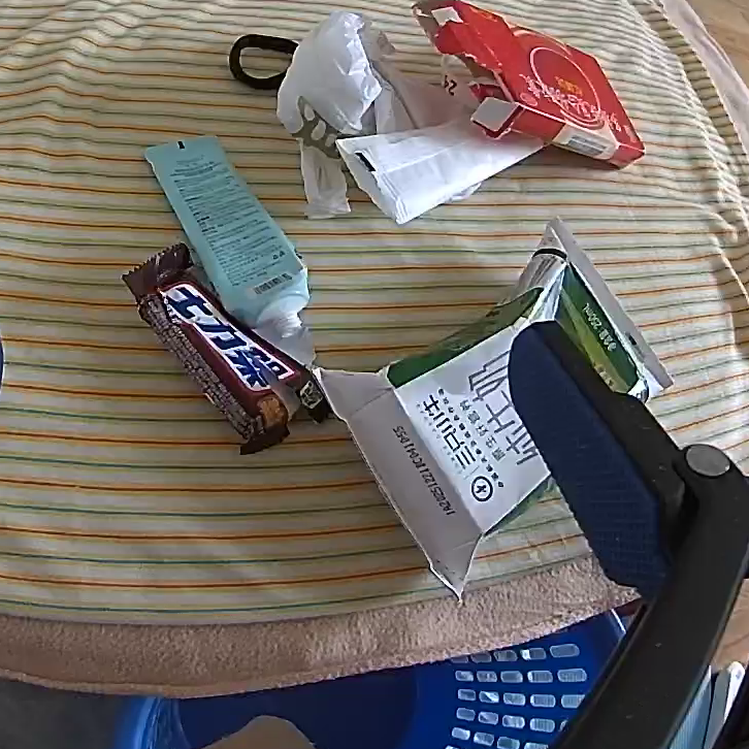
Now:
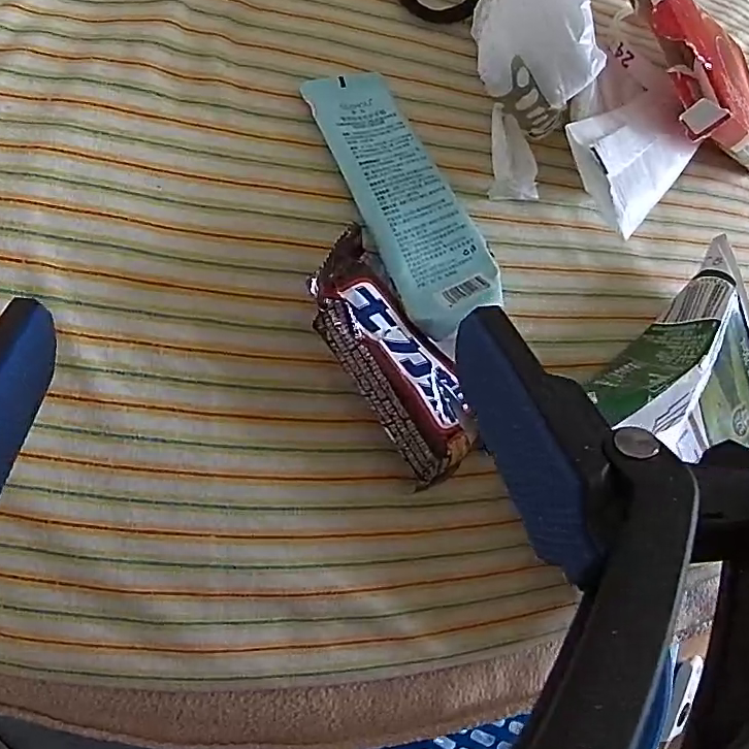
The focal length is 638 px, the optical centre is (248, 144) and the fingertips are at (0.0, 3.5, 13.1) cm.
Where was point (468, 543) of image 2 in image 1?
[306, 502]
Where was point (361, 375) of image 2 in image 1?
[178, 350]
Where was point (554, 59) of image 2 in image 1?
[329, 92]
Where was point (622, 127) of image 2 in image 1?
[415, 137]
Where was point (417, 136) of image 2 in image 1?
[240, 177]
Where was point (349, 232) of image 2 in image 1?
[174, 250]
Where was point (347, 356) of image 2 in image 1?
[167, 338]
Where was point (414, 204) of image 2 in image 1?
[230, 225]
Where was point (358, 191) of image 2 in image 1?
[185, 221]
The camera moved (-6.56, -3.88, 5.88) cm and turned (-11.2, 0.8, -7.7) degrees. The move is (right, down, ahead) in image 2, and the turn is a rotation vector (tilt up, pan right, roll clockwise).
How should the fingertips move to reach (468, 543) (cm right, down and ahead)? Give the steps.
Same point in image 1: (306, 502)
Lens distortion: too large to triangulate
Depth by eye: about 16.4 cm
Right of the camera: about 7.0 cm
Down from the camera: about 12.6 cm
From the fingertips = (right, down, depth) - fingertips = (7.0, 12.6, 16.4) - (0.0, 3.5, 13.1) = (7.0, 9.1, 3.3) cm
Would the fingertips close on that exact spot? no
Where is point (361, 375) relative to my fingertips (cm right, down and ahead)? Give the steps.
Same point in image 1: (178, 350)
Lens distortion: small
With the camera's turn undone = (178, 350) rotated by (11.2, -0.8, 7.7) degrees = (154, 208)
Shift in x = 154 - 361 = -207 px
Pixels from centre = 154 - 248 = -94 px
Depth = (focal length * move right - pixels from centre * move ahead) / shift = (638 * (-6.56) - (-94) * 5.88) / (-207) = (-4185.28 - (-552.72)) / (-207) = -3632.56 / (-207) = 17.5 cm
Right of the camera: about 3.3 cm
Down from the camera: about 6.8 cm
From the fingertips = (right, down, depth) - fingertips = (3.3, 6.8, 17.5) - (0.0, 3.5, 13.1) = (3.3, 3.3, 4.4) cm
Would the fingertips close on that exact spot? no
